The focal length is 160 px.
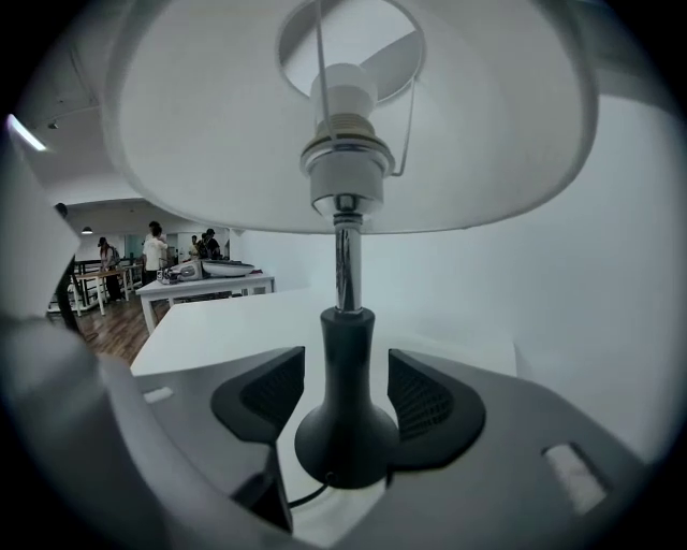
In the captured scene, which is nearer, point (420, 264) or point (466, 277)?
point (466, 277)

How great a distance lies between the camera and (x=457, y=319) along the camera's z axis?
0.286 metres

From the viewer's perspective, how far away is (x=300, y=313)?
44.7 cm

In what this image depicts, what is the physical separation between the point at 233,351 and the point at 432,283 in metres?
0.419

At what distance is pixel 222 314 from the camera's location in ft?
1.298

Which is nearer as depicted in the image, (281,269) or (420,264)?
(420,264)

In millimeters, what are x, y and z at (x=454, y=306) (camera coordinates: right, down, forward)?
(222, 75, 292)

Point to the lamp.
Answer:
(346, 408)

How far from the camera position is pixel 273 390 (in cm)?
6.0

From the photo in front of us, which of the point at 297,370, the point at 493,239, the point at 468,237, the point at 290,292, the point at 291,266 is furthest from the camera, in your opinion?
the point at 291,266

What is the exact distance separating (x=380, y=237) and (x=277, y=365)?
40.5cm

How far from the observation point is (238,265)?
3.831 ft

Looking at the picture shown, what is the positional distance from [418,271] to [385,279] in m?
0.096

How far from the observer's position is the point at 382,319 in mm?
397

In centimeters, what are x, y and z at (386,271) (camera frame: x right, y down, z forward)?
(10.7, 0.2, 42.2)

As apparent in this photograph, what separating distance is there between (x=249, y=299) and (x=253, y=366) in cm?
59.2

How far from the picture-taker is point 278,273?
109.1 centimetres

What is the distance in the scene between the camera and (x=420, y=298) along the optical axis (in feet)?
1.154
